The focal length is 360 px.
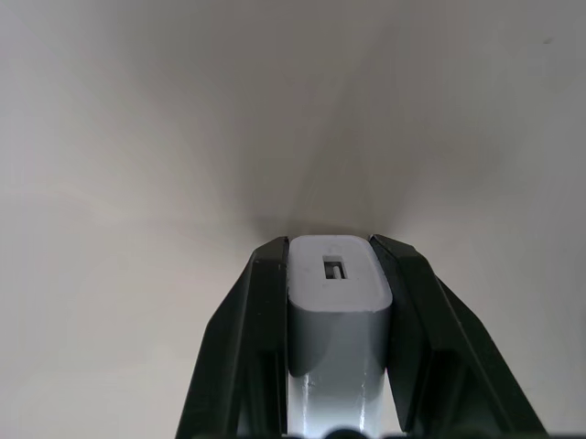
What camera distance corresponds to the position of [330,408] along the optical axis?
77 millimetres

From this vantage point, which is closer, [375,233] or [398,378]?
[398,378]

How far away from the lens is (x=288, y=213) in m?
0.11

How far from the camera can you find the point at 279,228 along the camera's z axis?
0.11m

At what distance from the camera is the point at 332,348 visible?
2.84 inches

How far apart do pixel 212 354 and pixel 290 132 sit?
61 millimetres

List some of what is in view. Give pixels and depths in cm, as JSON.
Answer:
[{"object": "white charger", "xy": [337, 302], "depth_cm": 7.2}]

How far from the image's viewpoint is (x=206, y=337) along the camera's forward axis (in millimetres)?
63

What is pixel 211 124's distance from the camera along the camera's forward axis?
0.320 ft

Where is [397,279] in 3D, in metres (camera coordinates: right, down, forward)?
(0.021, 0.012, 0.074)

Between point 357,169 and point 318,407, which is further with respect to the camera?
point 357,169

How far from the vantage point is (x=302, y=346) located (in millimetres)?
72

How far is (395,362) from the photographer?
7.2 cm

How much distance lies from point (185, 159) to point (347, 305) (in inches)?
2.41

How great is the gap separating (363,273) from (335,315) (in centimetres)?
1.5

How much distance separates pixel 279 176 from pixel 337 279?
0.04m

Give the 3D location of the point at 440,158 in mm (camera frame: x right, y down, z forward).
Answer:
(41, -18, 101)
